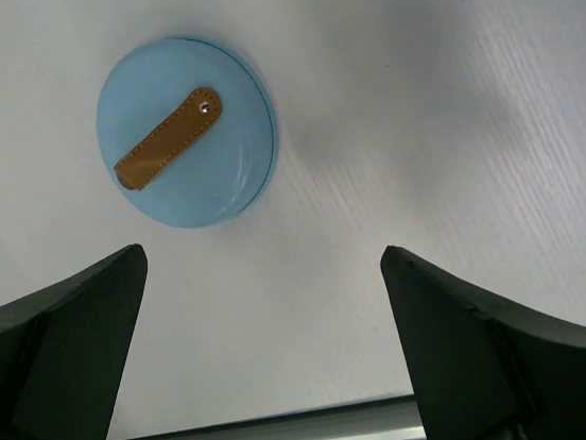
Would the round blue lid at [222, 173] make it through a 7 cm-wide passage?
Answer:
Nope
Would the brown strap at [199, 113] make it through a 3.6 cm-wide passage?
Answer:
Yep
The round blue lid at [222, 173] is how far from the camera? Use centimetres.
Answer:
Approximately 22.0 cm.
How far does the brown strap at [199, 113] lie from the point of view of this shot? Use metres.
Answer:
That's 0.205 m.
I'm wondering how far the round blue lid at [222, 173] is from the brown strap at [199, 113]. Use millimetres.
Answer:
The distance is about 34 mm.
